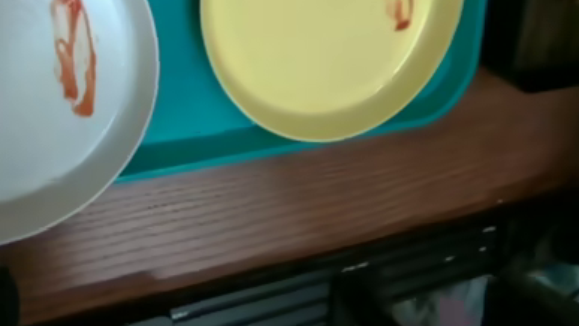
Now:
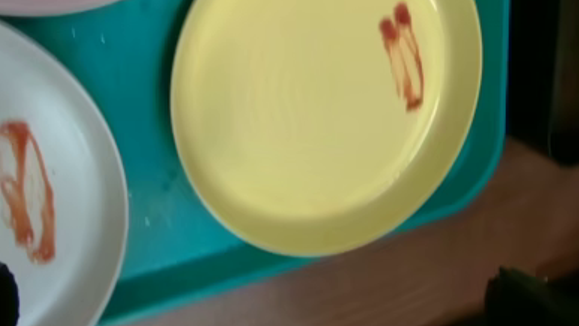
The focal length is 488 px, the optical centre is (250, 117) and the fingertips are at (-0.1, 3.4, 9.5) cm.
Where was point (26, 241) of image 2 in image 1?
[71, 97]
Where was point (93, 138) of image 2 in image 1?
[135, 16]
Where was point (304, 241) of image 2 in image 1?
[300, 130]
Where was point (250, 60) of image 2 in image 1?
out of view
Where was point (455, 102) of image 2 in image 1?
[437, 28]
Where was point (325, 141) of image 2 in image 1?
[323, 48]
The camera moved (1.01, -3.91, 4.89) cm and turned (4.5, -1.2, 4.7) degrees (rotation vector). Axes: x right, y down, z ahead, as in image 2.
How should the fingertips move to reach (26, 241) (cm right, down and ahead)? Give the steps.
In image 1: (71, 97)
Lens distortion: small
With the camera's turn undone = (71, 97) rotated by (-4.5, 1.2, -4.7) degrees = (83, 150)
Shift in y = 150 - 241 = -91 px
Pixels from centre = 150 - 117 = 33 px
Depth = (focal length * move down - pixels from centre * move ahead) / shift = (488 * (-3.91) - 33 * 4.89) / (-91) = (-1908.08 - 161.37) / (-91) = -2069.45 / (-91) = 22.7 cm
Right of the camera = (x - centre x) * depth / focal length = (26 - 250) * 22.7 / 488 = -10.4 cm
Down from the camera = (y - centre y) * depth / focal length = (241 - 117) * 22.7 / 488 = 5.8 cm
From the fingertips = (right, down, depth) - fingertips = (-10.4, 5.8, 22.7) - (-0.1, 3.4, 9.5) = (-10.3, 2.4, 13.2) cm
Is that point where the fingertips would close? no
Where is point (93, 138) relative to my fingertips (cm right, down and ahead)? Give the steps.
In image 1: (135, 16)
Lens distortion: small
With the camera's turn undone = (135, 16) rotated by (-4.5, 1.2, -4.7) degrees = (141, 65)
Shift in y = 65 - 138 = -73 px
Pixels from centre = 65 - 117 = -52 px
Depth = (focal length * move down - pixels from centre * move ahead) / shift = (488 * (-3.91) - (-52) * 4.89) / (-73) = (-1908.08 - (-254.28)) / (-73) = -1653.8 / (-73) = 22.7 cm
Right of the camera = (x - centre x) * depth / focal length = (93 - 250) * 22.7 / 488 = -7.3 cm
Down from the camera = (y - centre y) * depth / focal length = (138 - 117) * 22.7 / 488 = 1.0 cm
From the fingertips = (right, down, depth) - fingertips = (-7.3, 1.0, 22.7) - (-0.1, 3.4, 9.5) = (-7.2, -2.4, 13.2) cm
Is that point where the fingertips would close? no
